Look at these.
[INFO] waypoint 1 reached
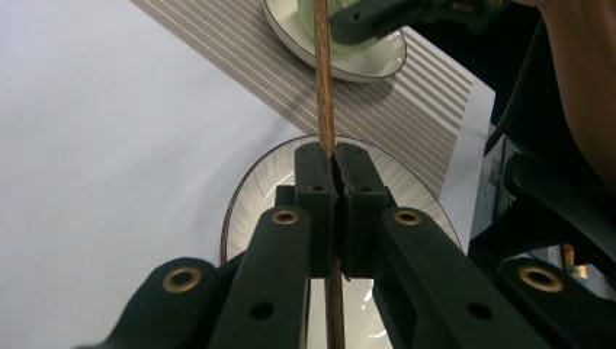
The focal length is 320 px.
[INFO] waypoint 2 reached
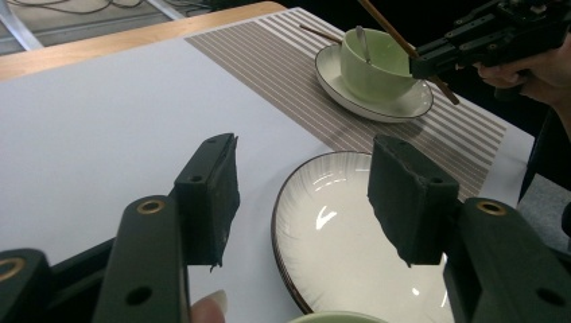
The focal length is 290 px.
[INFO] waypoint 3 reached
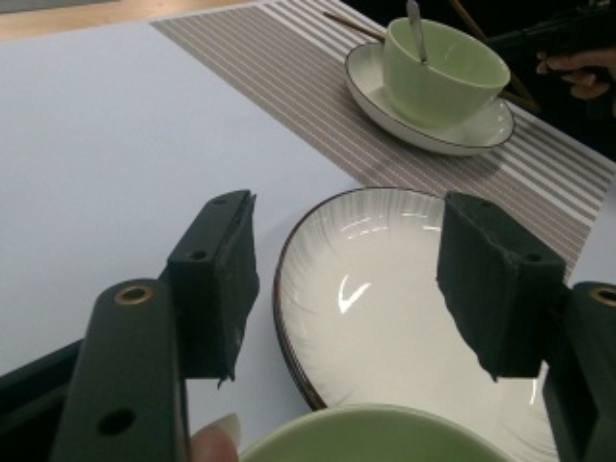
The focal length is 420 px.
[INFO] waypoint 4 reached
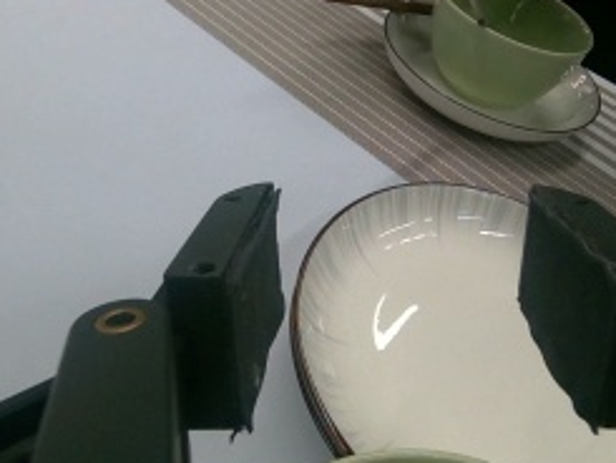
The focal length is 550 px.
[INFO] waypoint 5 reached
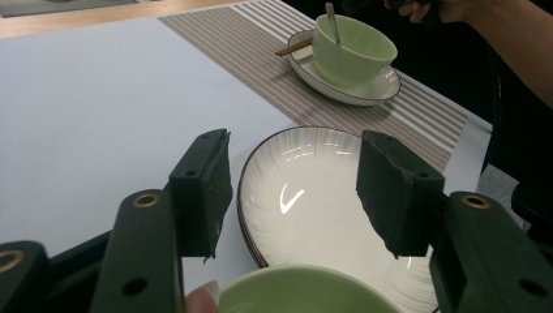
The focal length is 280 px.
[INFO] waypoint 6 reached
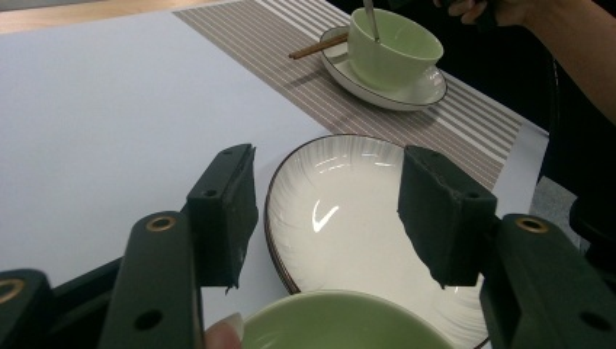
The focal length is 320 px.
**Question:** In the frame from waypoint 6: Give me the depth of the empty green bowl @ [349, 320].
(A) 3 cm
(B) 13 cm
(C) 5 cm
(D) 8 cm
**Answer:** B

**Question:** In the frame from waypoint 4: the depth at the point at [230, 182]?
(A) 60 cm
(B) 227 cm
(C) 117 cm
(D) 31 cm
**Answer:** D

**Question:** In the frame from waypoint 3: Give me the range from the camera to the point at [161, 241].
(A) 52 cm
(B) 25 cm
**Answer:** B

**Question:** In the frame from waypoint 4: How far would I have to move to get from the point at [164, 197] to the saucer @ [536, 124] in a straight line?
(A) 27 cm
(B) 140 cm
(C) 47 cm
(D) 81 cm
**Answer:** A

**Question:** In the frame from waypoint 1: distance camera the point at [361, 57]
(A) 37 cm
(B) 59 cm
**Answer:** A

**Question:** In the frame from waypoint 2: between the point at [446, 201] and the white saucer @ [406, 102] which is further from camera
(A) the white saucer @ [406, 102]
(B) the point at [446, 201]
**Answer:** A

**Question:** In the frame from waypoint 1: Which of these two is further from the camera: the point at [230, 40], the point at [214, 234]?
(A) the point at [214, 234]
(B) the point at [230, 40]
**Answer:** B

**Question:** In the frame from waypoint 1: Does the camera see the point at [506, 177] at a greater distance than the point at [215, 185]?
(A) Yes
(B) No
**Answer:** A

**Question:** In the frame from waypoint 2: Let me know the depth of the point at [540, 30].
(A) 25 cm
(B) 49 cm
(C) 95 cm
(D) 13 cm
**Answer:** A

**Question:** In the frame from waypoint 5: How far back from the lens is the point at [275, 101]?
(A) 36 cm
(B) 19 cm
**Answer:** A

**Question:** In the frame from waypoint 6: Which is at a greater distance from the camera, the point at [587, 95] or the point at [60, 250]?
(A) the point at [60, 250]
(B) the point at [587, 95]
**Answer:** B

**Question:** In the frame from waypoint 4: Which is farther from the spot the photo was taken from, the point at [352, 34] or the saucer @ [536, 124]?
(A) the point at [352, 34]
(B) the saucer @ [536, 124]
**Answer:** A

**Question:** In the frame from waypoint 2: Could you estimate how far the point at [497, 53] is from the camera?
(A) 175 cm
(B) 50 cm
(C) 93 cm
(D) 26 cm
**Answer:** D

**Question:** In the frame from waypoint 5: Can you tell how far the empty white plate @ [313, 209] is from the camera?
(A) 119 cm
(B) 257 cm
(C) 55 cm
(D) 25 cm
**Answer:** D

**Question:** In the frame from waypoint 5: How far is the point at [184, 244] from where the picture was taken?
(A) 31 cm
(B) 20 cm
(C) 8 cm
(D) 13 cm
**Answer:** C

